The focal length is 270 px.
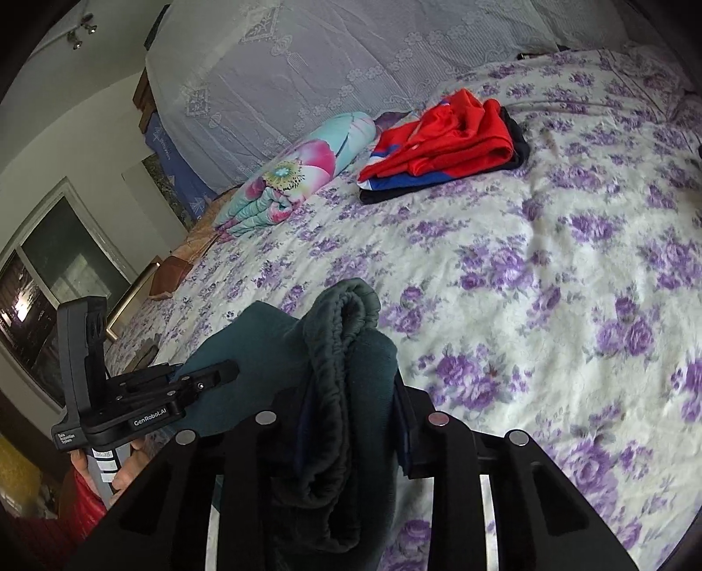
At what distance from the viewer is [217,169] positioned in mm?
1043

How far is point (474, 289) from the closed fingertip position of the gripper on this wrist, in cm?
10.8

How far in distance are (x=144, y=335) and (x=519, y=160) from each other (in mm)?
926

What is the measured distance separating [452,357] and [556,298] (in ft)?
0.27

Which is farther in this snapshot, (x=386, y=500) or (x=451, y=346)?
(x=451, y=346)

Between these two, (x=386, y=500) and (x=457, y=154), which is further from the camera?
(x=457, y=154)

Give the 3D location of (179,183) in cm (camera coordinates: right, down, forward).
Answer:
(-113.1, -75.2, 137.1)

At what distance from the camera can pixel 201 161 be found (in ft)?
3.33

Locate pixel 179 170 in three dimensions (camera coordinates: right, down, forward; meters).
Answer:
(-1.084, -0.804, 1.289)

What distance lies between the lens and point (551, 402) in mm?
103

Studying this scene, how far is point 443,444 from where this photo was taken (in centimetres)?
6.5

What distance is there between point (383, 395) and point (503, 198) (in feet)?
0.81

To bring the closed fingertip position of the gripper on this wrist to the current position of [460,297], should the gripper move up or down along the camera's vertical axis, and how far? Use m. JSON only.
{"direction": "up", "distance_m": 0.038}

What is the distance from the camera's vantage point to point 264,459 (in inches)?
2.46

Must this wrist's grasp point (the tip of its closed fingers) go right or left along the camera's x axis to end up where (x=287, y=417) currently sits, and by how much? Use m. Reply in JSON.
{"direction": "left", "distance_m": 0.022}

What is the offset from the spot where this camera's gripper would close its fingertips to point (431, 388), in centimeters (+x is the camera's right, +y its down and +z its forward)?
(4.4, 1.5, 1.7)

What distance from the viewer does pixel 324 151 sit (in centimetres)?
56.6

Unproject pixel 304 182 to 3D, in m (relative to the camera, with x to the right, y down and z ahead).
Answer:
(-0.102, -0.246, 0.525)

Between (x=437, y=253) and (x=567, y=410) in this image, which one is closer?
(x=567, y=410)

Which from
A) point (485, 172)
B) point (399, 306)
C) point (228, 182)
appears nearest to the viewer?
point (399, 306)

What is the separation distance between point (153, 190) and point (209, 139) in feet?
3.04

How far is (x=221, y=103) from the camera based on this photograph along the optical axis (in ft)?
2.48

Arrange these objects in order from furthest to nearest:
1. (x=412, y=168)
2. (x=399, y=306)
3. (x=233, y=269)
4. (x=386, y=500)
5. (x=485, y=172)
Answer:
(x=233, y=269)
(x=412, y=168)
(x=485, y=172)
(x=399, y=306)
(x=386, y=500)

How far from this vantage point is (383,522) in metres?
0.07

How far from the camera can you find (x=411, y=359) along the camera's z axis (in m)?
0.17

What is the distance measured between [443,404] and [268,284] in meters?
0.31
